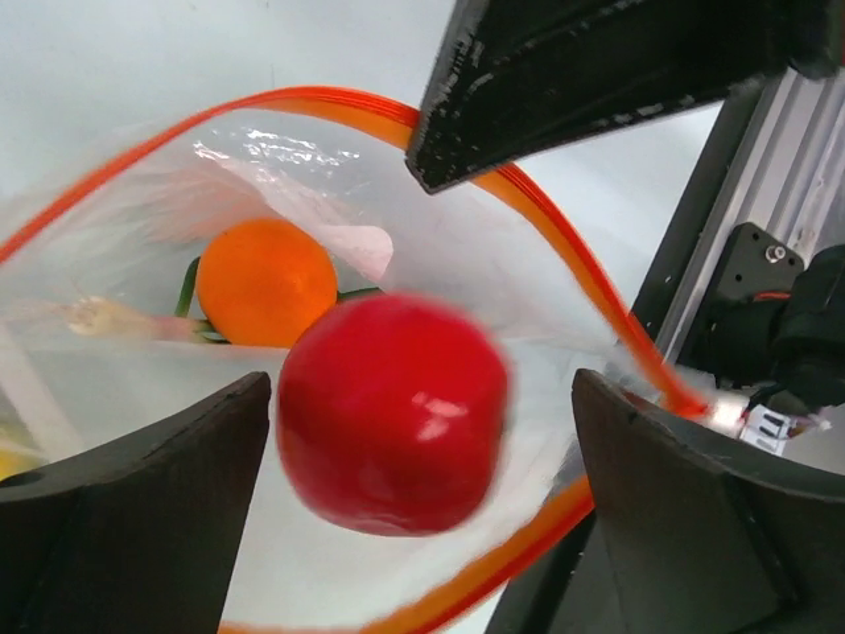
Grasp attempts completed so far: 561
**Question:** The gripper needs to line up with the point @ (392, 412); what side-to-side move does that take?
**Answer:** left 0.6 cm

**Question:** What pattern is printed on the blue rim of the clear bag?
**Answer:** The rim is orange-red, not blue

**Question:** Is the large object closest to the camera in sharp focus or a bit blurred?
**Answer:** A bit blurred

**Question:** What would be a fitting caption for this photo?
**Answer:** A robot gripper hovers over a translucent bag holding colourful, rounded items.

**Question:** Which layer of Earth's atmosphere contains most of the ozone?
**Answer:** The stratosphere

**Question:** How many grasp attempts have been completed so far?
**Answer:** 561 grasp attempts

